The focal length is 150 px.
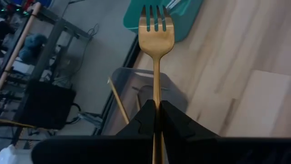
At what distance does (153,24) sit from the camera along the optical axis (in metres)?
0.11

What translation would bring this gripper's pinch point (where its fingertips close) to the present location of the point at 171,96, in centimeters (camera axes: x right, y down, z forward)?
(3.9, 0.6, 17.5)

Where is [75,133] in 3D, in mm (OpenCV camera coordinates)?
(-906, 634, 1864)

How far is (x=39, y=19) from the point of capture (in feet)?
6.61

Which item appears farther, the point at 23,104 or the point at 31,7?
the point at 31,7

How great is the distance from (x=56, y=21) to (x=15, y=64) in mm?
1002

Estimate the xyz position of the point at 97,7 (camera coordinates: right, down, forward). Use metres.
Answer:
(-0.918, -1.404, 2.724)

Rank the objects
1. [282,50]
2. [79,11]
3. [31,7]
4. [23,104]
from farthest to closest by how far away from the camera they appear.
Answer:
[79,11] > [31,7] > [23,104] > [282,50]

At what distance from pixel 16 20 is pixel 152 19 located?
9.826ft

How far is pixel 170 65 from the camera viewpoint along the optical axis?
310mm

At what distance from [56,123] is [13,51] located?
1.08m

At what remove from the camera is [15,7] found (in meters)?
2.09

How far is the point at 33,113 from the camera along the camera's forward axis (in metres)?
1.76

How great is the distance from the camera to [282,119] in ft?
0.59

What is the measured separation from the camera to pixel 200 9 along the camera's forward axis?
1.008 ft

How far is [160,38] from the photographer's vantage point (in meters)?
0.11

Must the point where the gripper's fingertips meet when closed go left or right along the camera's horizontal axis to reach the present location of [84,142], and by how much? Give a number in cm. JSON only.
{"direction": "left", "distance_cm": 2.5}

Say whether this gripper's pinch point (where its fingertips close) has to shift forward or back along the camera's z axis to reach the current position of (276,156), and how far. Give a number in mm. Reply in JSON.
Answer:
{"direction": "back", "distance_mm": 74}

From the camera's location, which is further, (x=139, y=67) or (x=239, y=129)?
(x=139, y=67)

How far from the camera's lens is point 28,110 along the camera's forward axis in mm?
1730

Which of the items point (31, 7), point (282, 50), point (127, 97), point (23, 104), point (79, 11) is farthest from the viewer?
point (79, 11)

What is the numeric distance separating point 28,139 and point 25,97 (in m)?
1.17

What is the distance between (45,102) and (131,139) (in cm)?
225.3

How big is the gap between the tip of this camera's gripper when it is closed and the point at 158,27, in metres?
0.06

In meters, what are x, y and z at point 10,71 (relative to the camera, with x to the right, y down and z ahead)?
(-1.802, -0.155, 1.935)

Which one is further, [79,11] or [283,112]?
[79,11]

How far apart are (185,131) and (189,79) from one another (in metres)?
0.22
